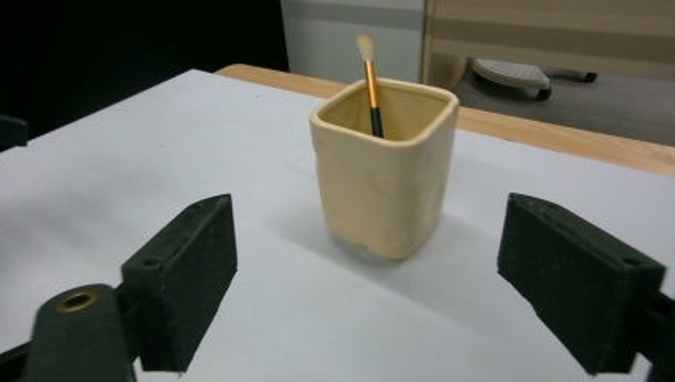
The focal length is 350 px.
Operator: Need the farther of the spot at pixel (580, 180) and the spot at pixel (374, 35) from the camera.
Robot: Ranking the spot at pixel (580, 180) and the spot at pixel (374, 35) by depth, the farther comes out as the spot at pixel (374, 35).
Operator: Seen from the camera, which is farther off, the spot at pixel (199, 365) or the spot at pixel (618, 325)?
Robot: Between the spot at pixel (199, 365) and the spot at pixel (618, 325), the one lying at greater depth is the spot at pixel (199, 365).
Operator: What's the depth of the spot at pixel (51, 93) in this frame?
Robot: Seen from the camera, the spot at pixel (51, 93) lies at a depth of 1.129 m.
Operator: Out of the spot at pixel (605, 214) and the spot at pixel (596, 131), which is closer in?
Robot: Between the spot at pixel (596, 131) and the spot at pixel (605, 214), the nearer to the camera turns out to be the spot at pixel (605, 214).
Operator: Tell me how far it is between the spot at pixel (596, 131) and the spot at pixel (199, 365).
Robot: distance from the spot at pixel (596, 131) to the spot at pixel (199, 365) is roughly 1.724 m
